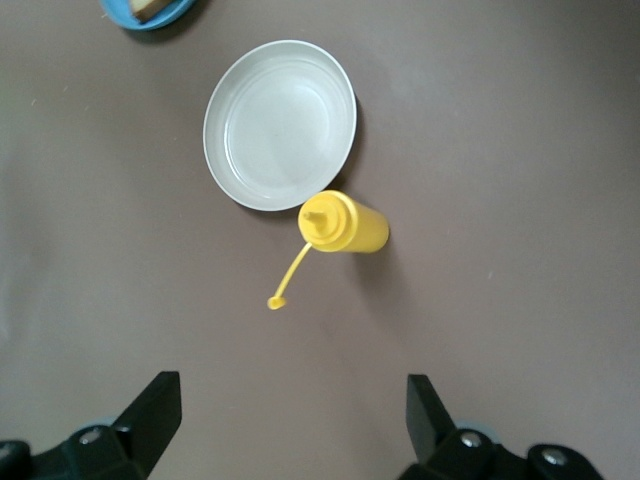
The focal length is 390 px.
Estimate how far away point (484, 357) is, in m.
0.381
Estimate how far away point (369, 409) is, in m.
0.419
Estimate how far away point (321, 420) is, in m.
0.439
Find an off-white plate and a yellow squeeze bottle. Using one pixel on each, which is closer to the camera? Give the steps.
Off-white plate: pixel (278, 132), depth ≈ 46.6 cm
Yellow squeeze bottle: pixel (334, 224), depth ≈ 28.4 cm
Depths: 28.4 < 46.6
Closer: yellow squeeze bottle
